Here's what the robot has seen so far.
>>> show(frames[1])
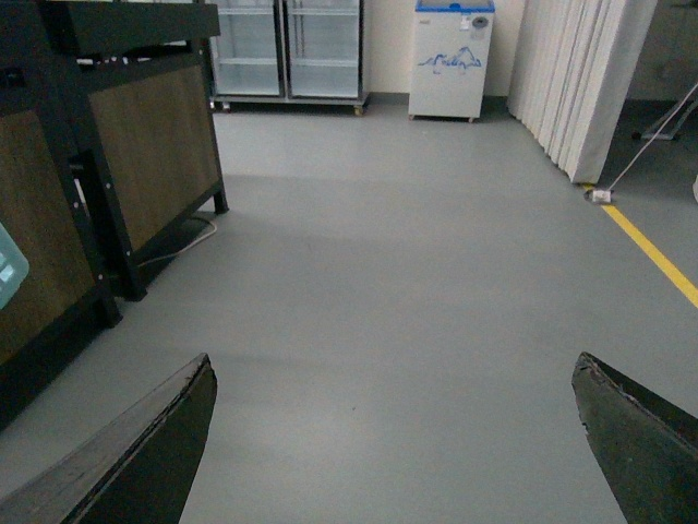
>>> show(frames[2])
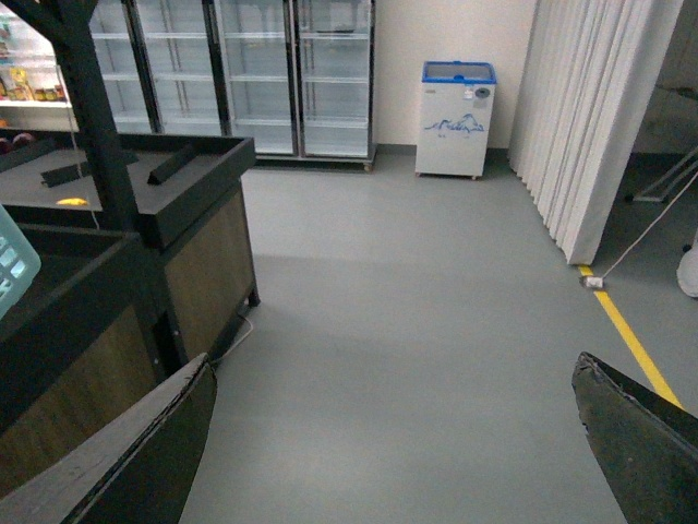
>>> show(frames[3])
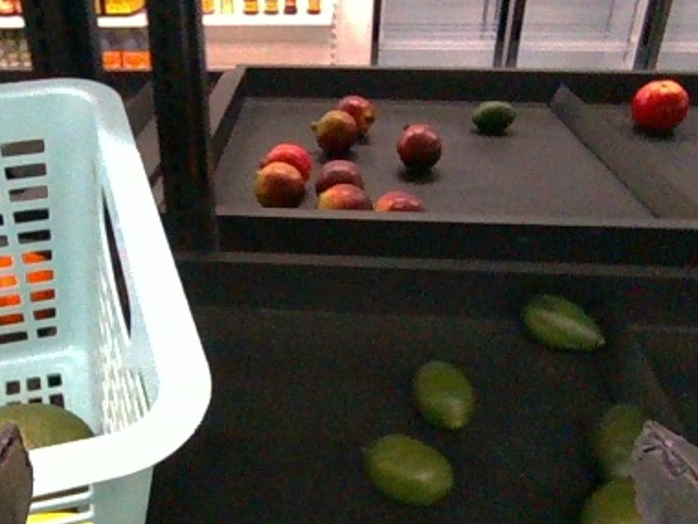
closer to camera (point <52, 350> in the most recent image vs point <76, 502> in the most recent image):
point <76, 502> in the most recent image
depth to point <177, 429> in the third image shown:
21.6 cm
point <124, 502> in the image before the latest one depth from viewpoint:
6.7 cm
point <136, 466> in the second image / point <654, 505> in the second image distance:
9.0 cm
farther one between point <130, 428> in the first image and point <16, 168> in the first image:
point <16, 168> in the first image
